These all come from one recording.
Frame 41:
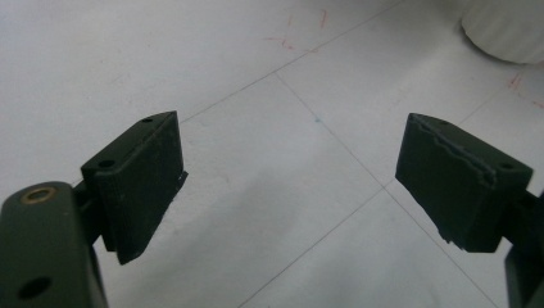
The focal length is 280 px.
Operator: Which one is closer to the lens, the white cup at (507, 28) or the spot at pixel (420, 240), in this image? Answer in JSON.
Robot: {"estimate": "spot at pixel (420, 240)"}
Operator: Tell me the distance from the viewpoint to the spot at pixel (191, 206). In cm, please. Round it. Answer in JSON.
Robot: {"estimate_cm": 13}
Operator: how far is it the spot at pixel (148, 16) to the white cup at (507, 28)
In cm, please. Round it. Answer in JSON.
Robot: {"estimate_cm": 23}
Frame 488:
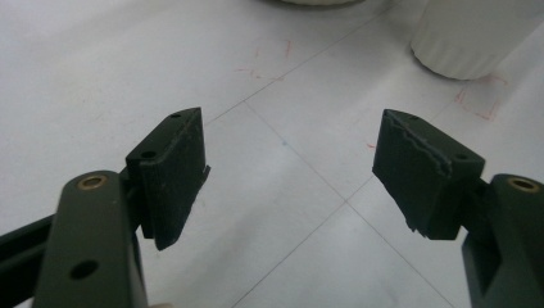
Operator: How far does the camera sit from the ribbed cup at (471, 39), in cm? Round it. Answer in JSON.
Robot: {"estimate_cm": 17}
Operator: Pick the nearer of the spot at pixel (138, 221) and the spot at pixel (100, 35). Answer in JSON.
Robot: {"estimate": "spot at pixel (138, 221)"}
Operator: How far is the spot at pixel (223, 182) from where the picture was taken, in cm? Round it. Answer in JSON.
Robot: {"estimate_cm": 16}
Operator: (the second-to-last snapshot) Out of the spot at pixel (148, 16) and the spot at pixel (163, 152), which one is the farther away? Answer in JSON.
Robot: {"estimate": "spot at pixel (148, 16)"}
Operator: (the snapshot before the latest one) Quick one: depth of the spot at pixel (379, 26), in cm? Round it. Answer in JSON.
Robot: {"estimate_cm": 19}
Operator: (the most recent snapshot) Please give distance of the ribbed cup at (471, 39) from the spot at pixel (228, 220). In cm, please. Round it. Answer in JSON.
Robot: {"estimate_cm": 18}
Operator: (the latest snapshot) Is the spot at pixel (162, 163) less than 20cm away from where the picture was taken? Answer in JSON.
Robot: {"estimate": true}
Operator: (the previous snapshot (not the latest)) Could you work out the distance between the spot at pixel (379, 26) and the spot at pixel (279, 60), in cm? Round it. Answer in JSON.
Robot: {"estimate_cm": 8}
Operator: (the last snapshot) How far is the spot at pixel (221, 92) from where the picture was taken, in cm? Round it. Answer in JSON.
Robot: {"estimate_cm": 19}
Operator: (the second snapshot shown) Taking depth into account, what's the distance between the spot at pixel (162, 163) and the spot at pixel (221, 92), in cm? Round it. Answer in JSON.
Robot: {"estimate_cm": 12}
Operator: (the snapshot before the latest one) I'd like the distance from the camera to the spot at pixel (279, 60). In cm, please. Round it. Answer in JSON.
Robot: {"estimate_cm": 18}
